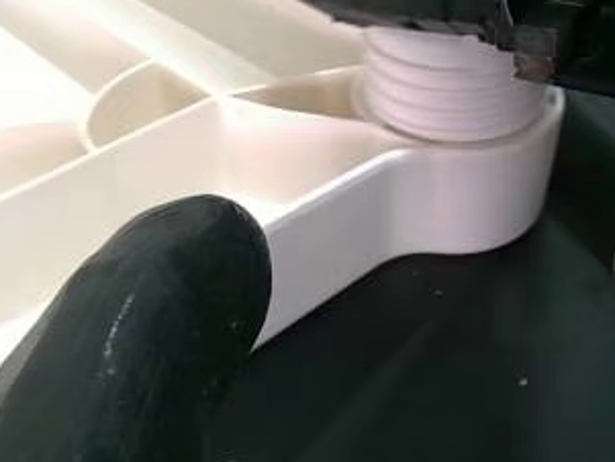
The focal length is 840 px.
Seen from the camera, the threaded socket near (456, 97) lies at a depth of 19.0 cm.
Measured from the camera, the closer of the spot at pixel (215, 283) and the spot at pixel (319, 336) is the spot at pixel (215, 283).
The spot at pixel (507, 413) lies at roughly 19.0 cm from the camera.
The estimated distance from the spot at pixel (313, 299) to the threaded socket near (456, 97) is 6.0 cm.
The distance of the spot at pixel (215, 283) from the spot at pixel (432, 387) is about 12.3 cm.
